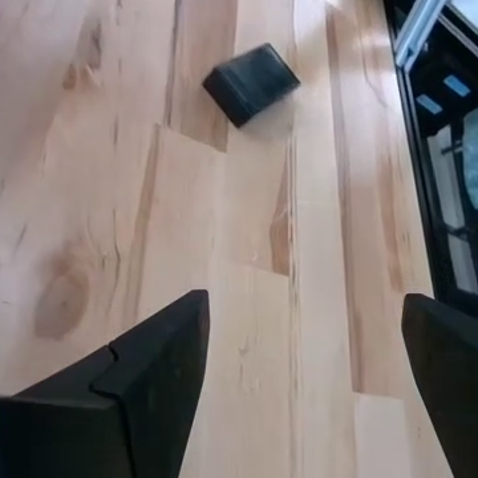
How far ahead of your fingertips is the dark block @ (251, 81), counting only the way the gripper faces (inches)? 6.9
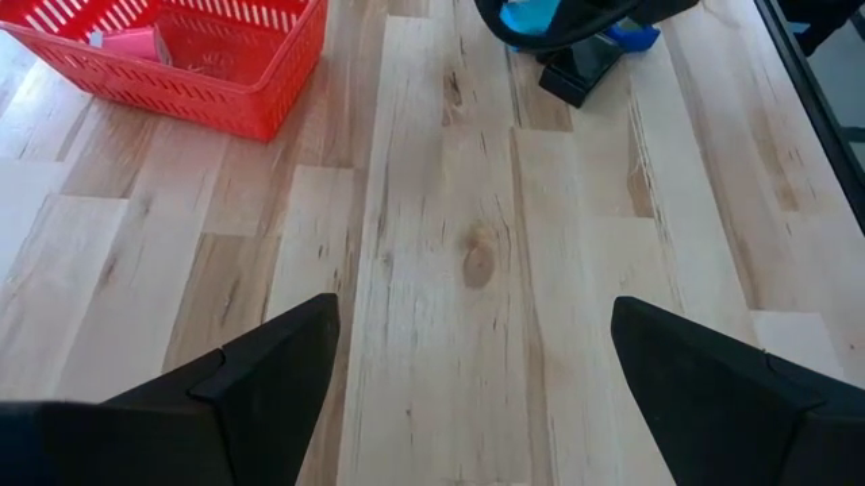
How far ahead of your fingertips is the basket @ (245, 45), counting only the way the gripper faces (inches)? 9.2
